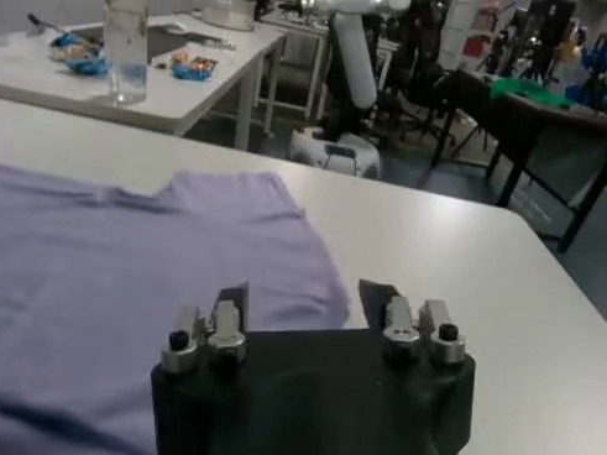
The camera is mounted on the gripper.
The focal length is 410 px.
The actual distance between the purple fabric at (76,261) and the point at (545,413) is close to 0.42 meters.
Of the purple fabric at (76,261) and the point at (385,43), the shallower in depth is the purple fabric at (76,261).
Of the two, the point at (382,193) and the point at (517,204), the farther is the point at (517,204).
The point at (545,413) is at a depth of 0.32 meters.
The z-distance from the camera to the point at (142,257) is 0.40 meters.
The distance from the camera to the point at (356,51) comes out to 2.13 meters.
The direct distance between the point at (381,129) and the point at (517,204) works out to 1.42 meters.
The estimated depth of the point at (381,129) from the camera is 3.79 meters.
